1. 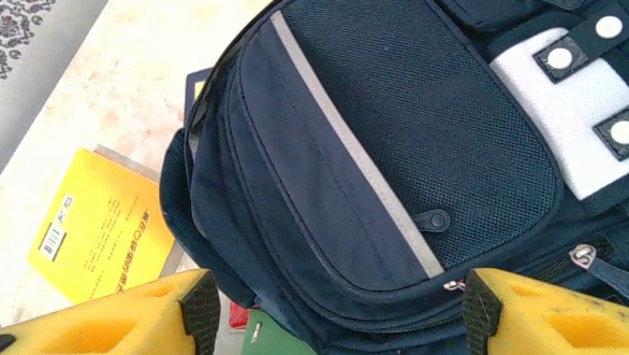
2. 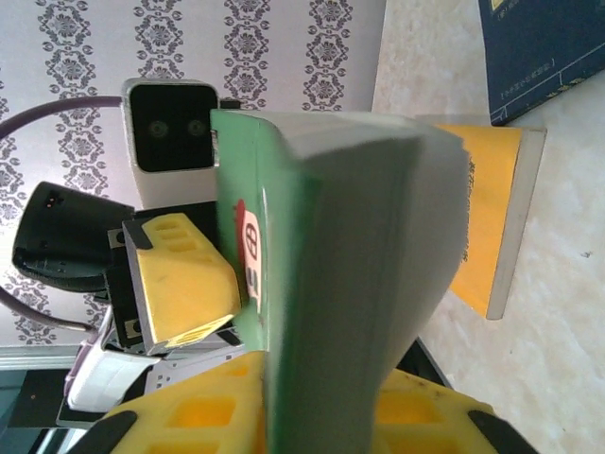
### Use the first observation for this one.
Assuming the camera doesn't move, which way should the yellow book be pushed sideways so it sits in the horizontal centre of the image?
right

